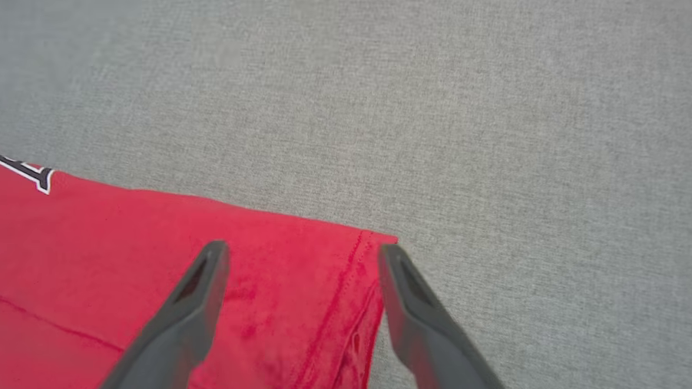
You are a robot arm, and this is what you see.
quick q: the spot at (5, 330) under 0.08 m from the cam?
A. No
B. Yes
A.
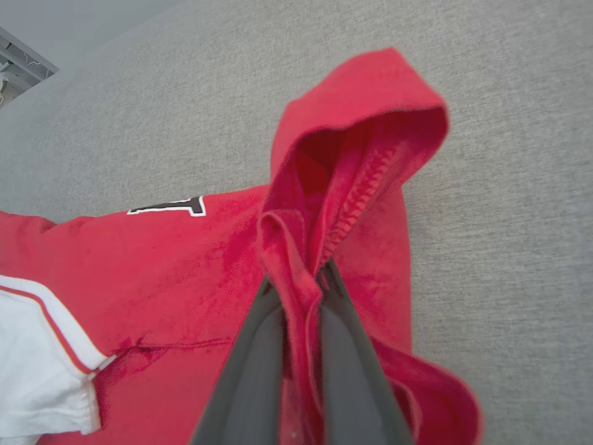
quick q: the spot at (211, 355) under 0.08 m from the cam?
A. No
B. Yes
A.
